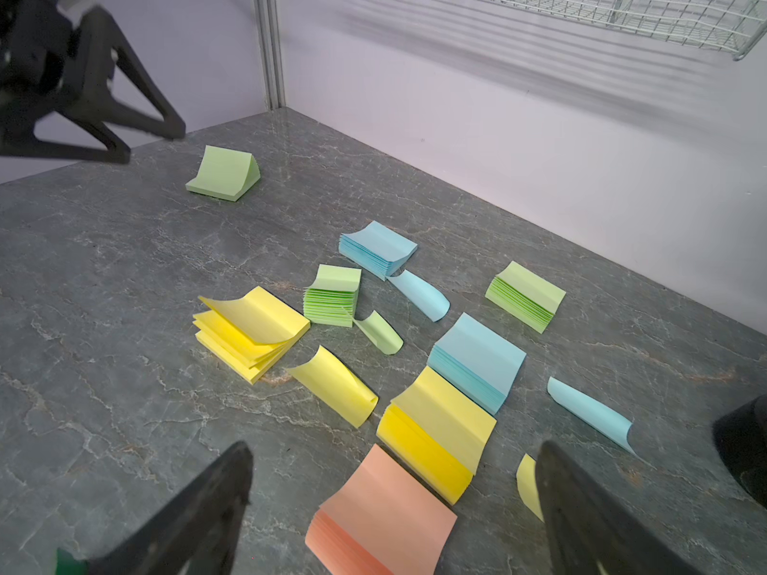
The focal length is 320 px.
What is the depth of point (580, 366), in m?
0.352
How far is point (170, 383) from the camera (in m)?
0.285
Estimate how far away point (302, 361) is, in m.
0.317
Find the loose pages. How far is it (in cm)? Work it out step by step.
Position in the image: (333, 386)
Edge pixels: (307, 362), (371, 412)
Size in the image = √((371 − 307)² + (412 − 362)²) = 81 px
Real size ≈ 7.7 cm
Depth = focal length × real size / size in the image = 320 × 7.7 / 81 = 30.4 cm
